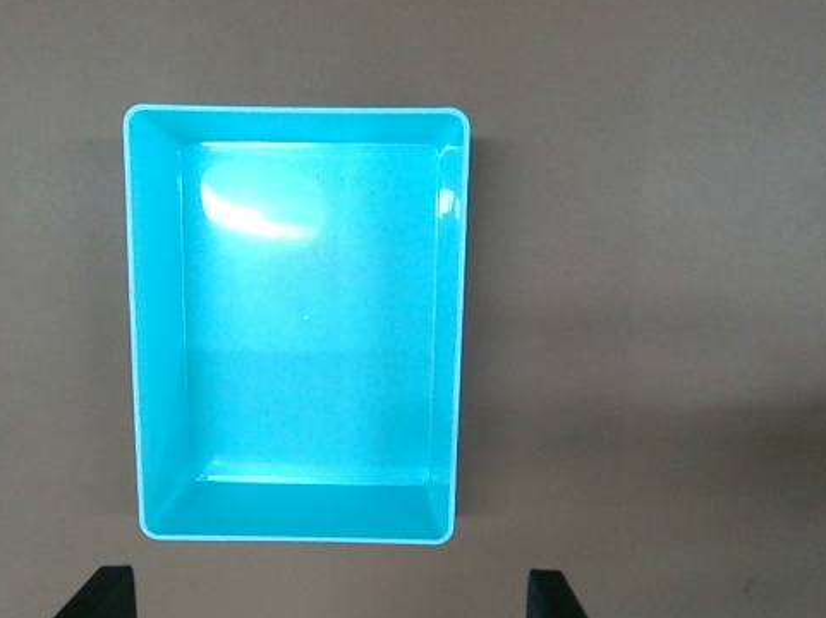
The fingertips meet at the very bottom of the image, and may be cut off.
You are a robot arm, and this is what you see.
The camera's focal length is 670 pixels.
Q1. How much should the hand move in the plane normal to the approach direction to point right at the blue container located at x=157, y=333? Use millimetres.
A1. It's 160 millimetres to the left and 48 millimetres up.

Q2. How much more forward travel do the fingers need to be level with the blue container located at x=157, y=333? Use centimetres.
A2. Roughly 36.4 centimetres.

